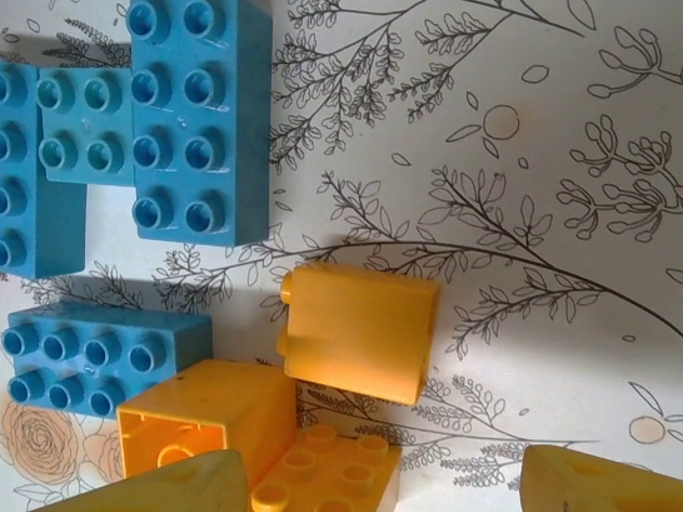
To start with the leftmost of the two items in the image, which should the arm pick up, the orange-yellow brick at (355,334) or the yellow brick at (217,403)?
the yellow brick
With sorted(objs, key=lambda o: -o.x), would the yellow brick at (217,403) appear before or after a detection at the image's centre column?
after
